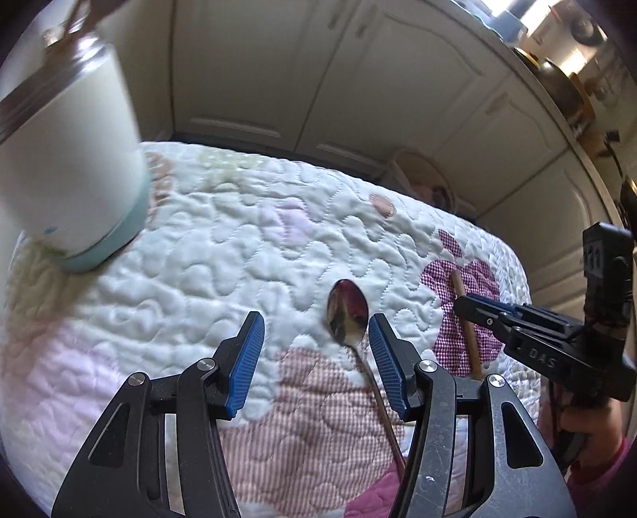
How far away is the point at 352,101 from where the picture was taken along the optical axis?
1.982 ft

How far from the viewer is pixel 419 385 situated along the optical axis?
0.235ft

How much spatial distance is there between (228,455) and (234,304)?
0.091 meters

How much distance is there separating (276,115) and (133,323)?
2.436 feet

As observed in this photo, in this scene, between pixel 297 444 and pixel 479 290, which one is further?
pixel 479 290

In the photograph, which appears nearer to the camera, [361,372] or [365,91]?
[361,372]

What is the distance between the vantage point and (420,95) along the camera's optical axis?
0.544 metres

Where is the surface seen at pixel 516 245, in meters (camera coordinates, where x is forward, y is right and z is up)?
(0.781, 0.858, 0.066)

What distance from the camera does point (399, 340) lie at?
0.095 metres

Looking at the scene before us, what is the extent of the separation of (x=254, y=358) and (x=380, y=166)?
87.1 cm

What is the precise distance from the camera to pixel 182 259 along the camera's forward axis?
0.136m

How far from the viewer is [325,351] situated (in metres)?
0.144

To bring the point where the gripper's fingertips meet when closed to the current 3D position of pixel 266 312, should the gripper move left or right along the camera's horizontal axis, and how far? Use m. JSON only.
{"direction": "left", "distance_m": 0.028}

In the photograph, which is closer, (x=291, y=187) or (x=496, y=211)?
(x=291, y=187)

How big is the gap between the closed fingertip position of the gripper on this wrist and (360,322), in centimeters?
3.5

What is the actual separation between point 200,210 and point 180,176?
0.036 meters

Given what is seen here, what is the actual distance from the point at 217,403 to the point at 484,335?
0.237 meters

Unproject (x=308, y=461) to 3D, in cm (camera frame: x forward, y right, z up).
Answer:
(11.2, -0.4, -12.1)

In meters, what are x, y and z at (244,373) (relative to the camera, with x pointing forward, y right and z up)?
(0.083, -0.026, -0.042)

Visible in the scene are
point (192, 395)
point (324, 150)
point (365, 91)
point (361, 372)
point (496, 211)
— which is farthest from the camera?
point (496, 211)

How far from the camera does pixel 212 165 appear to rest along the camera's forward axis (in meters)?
0.166

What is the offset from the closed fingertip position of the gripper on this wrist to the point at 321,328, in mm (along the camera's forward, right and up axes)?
(17, 4, -7)

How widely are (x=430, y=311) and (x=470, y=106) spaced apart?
72.4 centimetres

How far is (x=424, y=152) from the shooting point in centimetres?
74.2

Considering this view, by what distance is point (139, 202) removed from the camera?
125 millimetres

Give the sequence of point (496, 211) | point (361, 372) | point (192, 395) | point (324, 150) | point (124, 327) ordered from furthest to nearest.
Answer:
point (496, 211)
point (324, 150)
point (361, 372)
point (124, 327)
point (192, 395)

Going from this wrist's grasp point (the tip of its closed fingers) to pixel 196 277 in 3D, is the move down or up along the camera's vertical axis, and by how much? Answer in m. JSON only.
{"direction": "up", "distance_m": 0.025}
